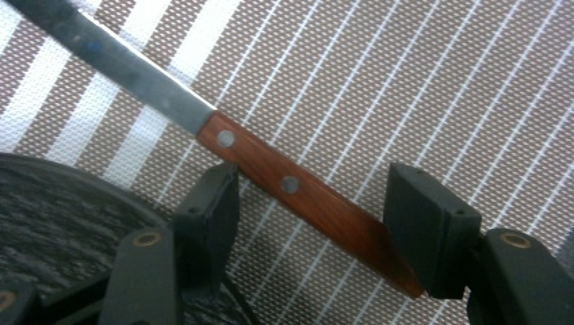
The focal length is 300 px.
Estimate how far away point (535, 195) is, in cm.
11.6
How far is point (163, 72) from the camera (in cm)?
11.4
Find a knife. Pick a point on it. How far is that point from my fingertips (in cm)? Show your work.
Where the fingertips would meet: at (309, 179), depth ≈ 11.2 cm
Knife: at (340, 220), depth ≈ 11.3 cm
Ahead = object depth − fingertip depth = 11.3 − 11.2 = 0.1 cm
Right of the fingertips ≈ 1.2 cm
Down from the fingertips ≈ 1.6 cm
Distance = √(ahead² + right² + down²) = √(0.1² + 1.2² + 1.6²) = 2.0 cm
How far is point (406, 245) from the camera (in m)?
0.08
